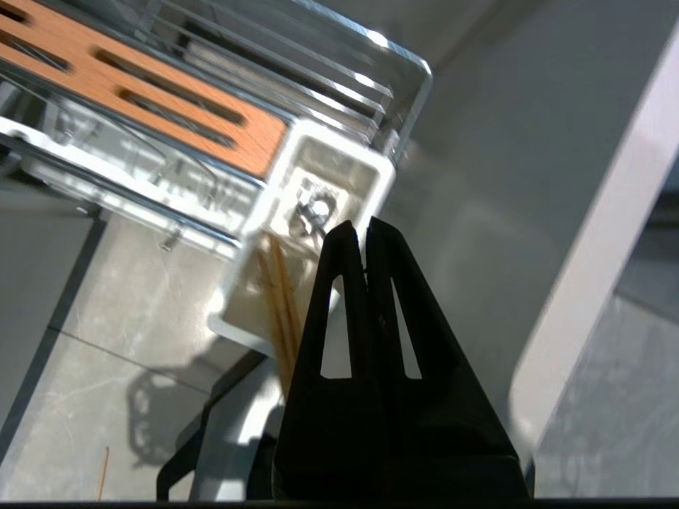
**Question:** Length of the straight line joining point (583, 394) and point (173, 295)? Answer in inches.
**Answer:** 36.7 in

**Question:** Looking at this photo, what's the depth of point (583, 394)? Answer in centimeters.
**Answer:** 105.9 cm

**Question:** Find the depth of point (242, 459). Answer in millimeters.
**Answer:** 652 mm

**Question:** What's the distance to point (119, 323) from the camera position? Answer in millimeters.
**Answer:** 865 mm

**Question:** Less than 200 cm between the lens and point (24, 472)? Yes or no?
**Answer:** yes

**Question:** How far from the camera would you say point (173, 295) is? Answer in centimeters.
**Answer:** 88.3 cm

